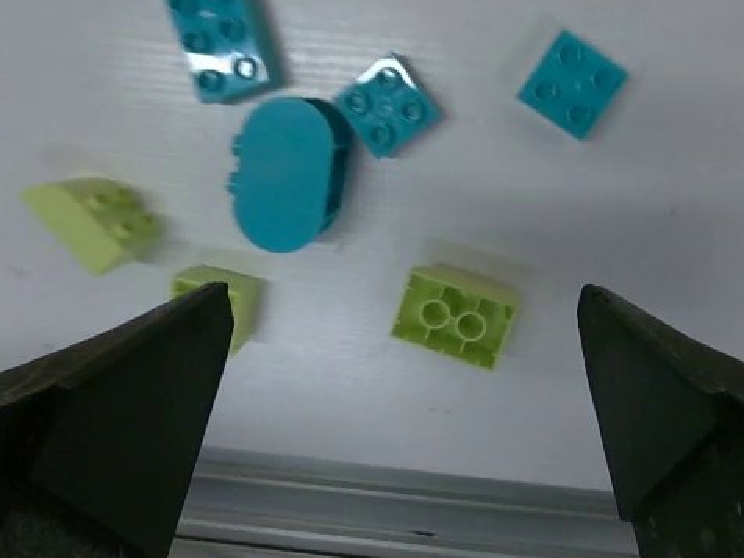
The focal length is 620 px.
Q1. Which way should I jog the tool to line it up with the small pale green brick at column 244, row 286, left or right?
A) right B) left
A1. B

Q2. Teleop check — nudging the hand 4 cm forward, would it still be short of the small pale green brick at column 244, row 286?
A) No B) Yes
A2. B

